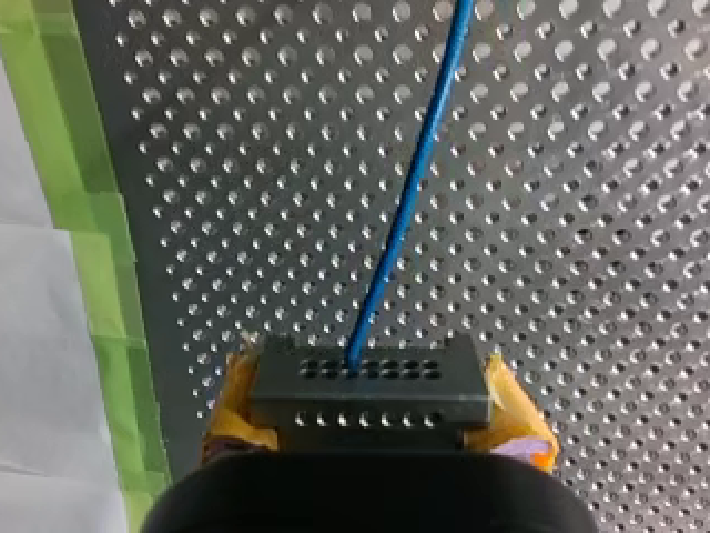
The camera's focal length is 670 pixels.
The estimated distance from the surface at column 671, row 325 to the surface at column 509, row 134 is 15 cm.
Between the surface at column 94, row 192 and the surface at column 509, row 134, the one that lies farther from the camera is the surface at column 94, row 192.
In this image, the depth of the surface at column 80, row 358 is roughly 48 cm.
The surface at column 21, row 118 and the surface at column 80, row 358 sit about 17 cm from each other.
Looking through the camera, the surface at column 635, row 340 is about 40 cm away.
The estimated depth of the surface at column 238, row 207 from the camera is 40 cm.
